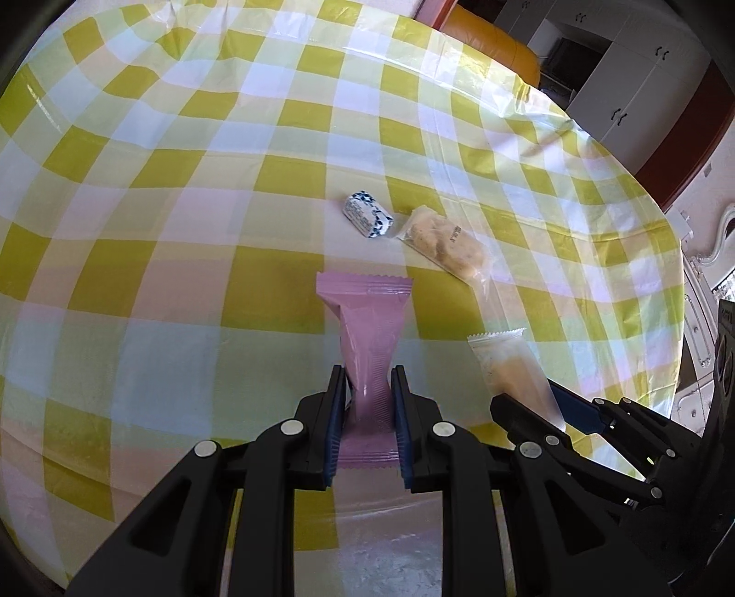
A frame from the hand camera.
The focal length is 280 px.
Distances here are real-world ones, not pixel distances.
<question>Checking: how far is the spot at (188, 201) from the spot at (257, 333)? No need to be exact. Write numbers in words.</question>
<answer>twelve centimetres</answer>
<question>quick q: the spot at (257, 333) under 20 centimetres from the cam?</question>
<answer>yes</answer>
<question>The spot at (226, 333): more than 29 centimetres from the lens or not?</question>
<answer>no</answer>
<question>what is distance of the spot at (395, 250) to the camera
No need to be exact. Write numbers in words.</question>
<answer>twenty centimetres</answer>
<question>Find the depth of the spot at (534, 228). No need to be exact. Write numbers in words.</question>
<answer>thirty centimetres</answer>
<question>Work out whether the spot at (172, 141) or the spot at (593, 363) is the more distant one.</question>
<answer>the spot at (593, 363)</answer>
